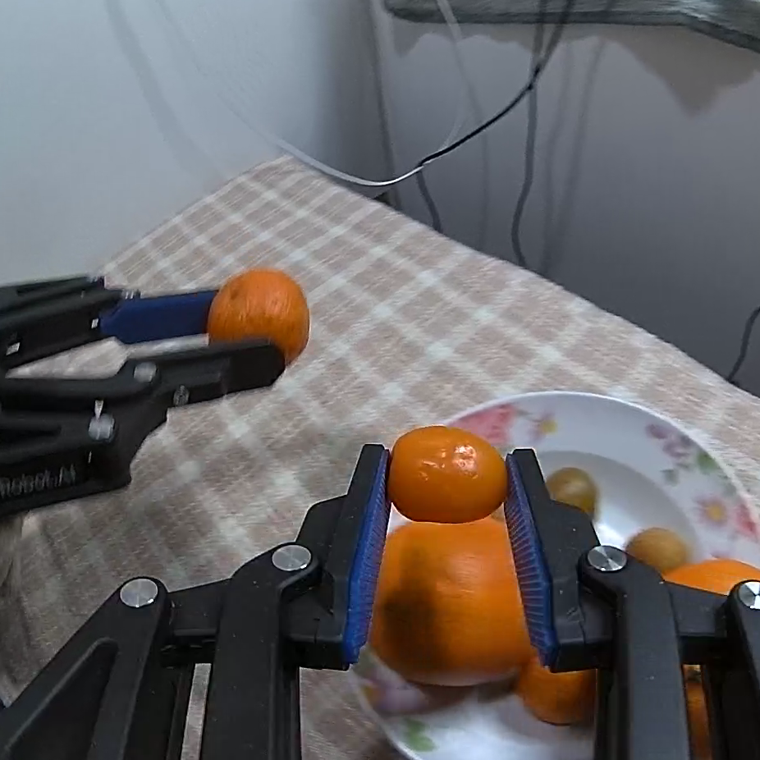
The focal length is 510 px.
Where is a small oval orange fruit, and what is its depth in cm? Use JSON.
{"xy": [445, 477], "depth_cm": 10.8}
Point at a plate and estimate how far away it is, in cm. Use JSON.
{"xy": [472, 736], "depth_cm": 14.5}
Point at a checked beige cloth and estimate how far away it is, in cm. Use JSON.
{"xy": [427, 329], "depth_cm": 31.1}
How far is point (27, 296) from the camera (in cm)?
15.2
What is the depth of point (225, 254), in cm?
38.3
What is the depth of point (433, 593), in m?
0.135
